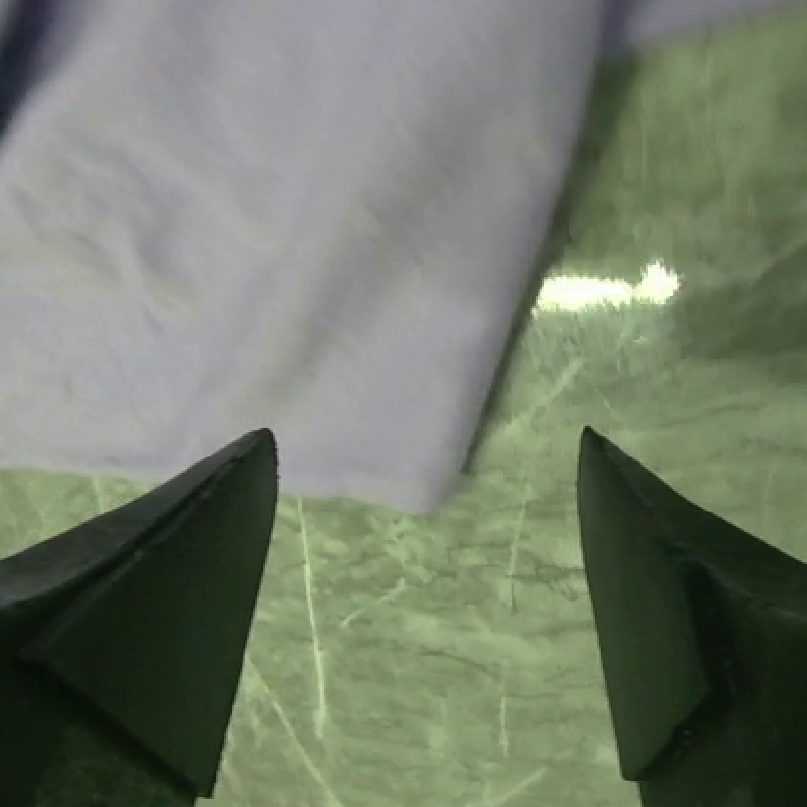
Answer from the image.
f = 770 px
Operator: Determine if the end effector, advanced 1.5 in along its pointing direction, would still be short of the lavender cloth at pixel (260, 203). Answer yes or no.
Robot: yes
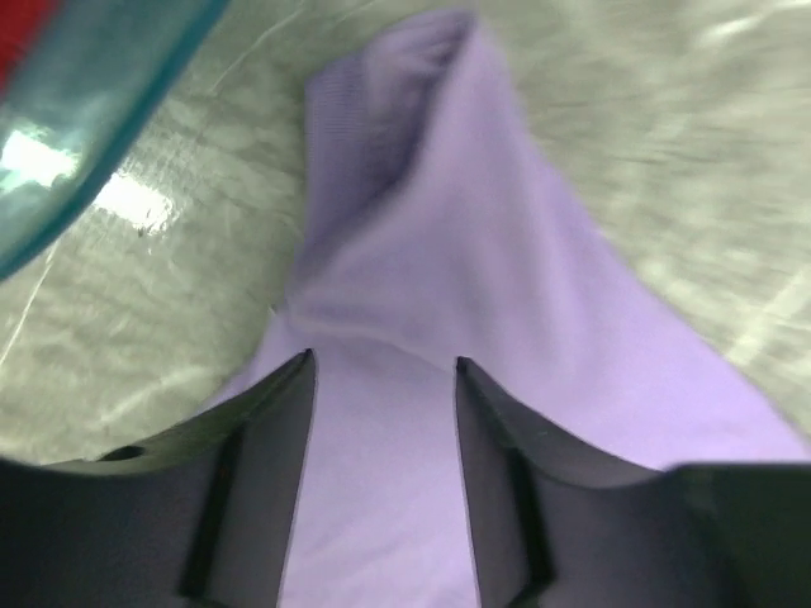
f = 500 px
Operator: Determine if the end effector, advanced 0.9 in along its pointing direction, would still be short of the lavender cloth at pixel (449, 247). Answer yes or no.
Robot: yes
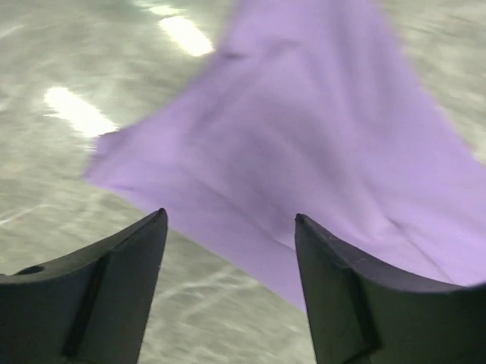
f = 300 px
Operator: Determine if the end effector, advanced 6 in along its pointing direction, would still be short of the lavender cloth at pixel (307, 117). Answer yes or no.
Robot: no
